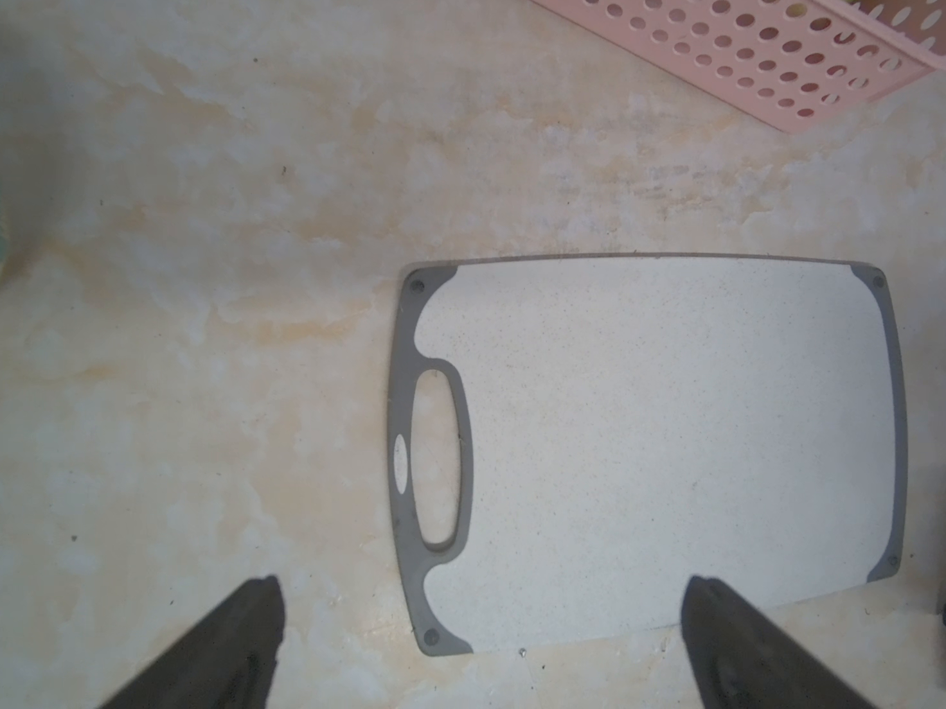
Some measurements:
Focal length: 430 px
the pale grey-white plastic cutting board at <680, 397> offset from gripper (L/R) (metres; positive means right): 0.132
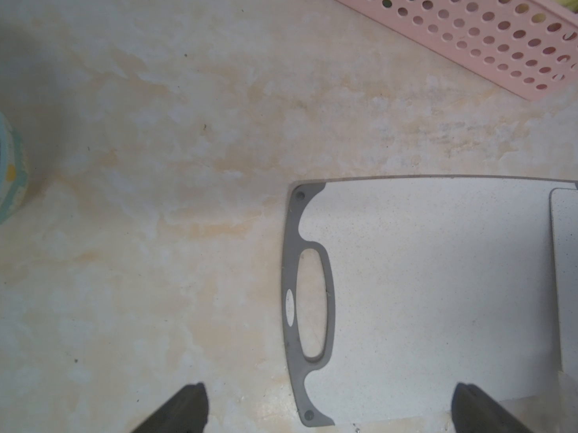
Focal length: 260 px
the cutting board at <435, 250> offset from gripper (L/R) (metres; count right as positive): 0.110
